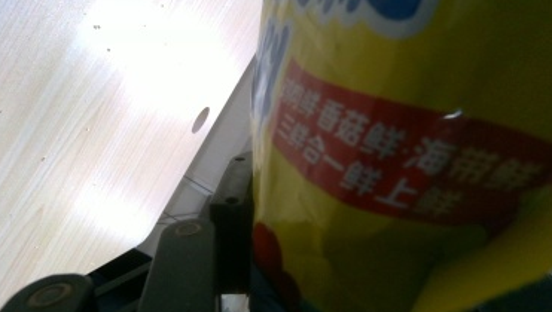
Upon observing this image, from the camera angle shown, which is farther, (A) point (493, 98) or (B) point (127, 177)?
(B) point (127, 177)

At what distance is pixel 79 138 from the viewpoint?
0.868 ft

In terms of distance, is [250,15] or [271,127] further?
[250,15]

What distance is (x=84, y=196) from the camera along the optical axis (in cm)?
32.2

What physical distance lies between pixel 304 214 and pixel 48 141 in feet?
0.787

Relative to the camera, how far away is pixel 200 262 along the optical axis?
67 mm

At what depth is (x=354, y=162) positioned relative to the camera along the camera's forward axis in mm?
53

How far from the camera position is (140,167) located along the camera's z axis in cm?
40.9

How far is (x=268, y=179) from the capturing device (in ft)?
0.223

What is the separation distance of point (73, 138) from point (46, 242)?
0.120 m

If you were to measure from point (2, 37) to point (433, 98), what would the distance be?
0.203 meters

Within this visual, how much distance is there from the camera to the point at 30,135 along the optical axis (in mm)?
215

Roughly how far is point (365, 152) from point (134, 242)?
1.949ft

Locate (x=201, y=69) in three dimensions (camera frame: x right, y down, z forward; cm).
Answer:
(-9.6, -11.3, 42.2)

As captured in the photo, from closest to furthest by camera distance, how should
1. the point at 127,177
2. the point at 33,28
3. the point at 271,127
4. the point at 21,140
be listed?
the point at 271,127 → the point at 33,28 → the point at 21,140 → the point at 127,177

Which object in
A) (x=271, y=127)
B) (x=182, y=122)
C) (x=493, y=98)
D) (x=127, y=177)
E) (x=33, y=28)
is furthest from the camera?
(x=182, y=122)

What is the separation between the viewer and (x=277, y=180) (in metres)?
0.066

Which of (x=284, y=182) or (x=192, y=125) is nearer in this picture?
(x=284, y=182)

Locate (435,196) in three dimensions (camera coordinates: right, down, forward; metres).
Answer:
(0.026, 0.007, 0.051)

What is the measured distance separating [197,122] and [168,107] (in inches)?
5.22

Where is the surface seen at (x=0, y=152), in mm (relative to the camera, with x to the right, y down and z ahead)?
(-167, -2, 200)

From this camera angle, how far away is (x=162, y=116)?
0.389 metres

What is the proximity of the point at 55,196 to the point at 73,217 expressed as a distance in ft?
0.186
